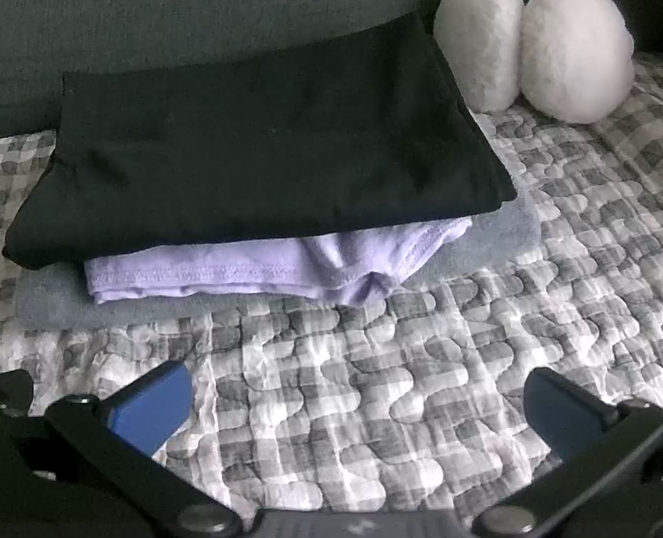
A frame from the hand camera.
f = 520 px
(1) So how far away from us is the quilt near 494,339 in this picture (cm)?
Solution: 23.4 centimetres
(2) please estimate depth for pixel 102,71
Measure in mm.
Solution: 370 millimetres
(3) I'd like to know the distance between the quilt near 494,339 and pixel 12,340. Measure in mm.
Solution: 257 millimetres
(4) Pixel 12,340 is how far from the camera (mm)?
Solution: 251 millimetres
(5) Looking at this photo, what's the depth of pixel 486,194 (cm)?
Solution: 21.7 centimetres
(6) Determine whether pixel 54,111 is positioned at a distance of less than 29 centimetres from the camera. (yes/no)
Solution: no
